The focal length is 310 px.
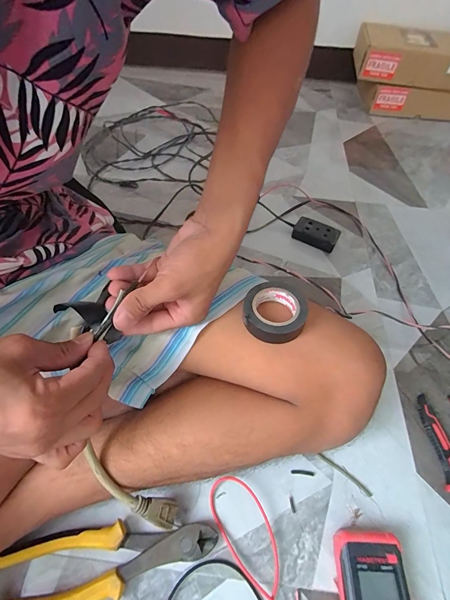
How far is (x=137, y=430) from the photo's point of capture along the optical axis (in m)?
0.283

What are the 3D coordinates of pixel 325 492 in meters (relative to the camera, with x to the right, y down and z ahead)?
(0.110, 0.211, 0.337)

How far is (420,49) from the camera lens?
2.496 ft

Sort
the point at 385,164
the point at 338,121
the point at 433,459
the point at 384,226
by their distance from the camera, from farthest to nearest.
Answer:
the point at 338,121, the point at 385,164, the point at 384,226, the point at 433,459

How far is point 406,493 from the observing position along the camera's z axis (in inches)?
13.39

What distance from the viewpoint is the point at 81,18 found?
7.11 inches

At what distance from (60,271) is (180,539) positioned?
28.5 cm

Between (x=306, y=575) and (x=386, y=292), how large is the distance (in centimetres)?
39.3

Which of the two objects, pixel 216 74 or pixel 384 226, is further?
pixel 216 74

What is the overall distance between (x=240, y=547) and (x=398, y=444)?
0.216m

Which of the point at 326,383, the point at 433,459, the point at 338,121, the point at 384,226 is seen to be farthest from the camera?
the point at 338,121

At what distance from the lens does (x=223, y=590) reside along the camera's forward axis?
0.940 ft

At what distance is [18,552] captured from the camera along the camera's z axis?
11.00 inches

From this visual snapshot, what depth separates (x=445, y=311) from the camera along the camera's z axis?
0.485 meters

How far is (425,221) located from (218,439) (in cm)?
60.2

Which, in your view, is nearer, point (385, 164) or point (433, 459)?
point (433, 459)

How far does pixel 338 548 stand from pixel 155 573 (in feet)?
0.577

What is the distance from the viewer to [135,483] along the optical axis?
0.914 feet

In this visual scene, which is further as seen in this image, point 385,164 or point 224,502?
point 385,164

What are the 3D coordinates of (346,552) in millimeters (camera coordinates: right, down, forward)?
(113, 236, 287)

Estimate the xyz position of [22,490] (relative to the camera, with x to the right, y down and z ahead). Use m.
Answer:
(-0.183, 0.173, 0.279)

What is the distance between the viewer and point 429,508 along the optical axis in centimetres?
33.3

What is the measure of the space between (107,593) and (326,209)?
0.644 meters
